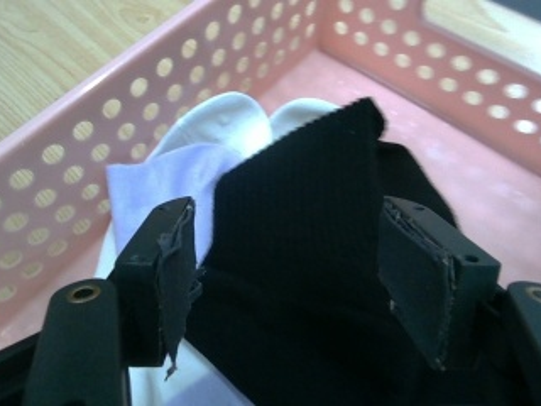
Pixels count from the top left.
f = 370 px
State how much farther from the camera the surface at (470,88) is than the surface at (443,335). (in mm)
130 mm
